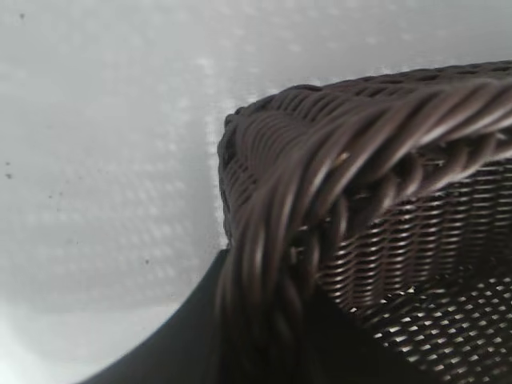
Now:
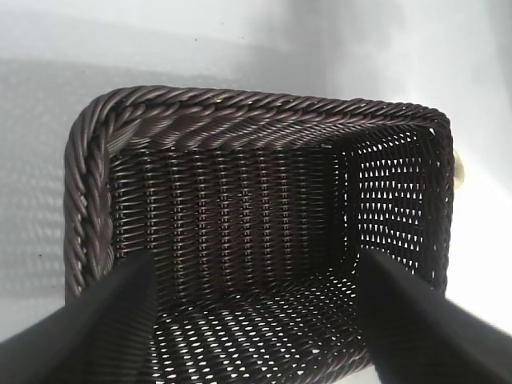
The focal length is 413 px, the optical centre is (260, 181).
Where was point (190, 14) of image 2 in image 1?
out of view
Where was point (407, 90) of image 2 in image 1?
out of view
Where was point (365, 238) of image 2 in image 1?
out of view
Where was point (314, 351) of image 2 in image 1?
out of view
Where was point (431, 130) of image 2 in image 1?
out of view
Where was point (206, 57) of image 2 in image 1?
out of view
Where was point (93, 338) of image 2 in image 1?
on the gripper
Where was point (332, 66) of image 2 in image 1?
out of view
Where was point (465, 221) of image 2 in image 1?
out of view
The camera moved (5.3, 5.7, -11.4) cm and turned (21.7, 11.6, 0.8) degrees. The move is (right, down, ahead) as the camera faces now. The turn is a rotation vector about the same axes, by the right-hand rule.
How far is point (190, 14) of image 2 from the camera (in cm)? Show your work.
In image 1: out of view, so can't triangulate
Depth by eye ≈ 30.7 cm
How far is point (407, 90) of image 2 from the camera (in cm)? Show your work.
In image 1: out of view, so can't triangulate
Depth by eye ≈ 44.7 cm
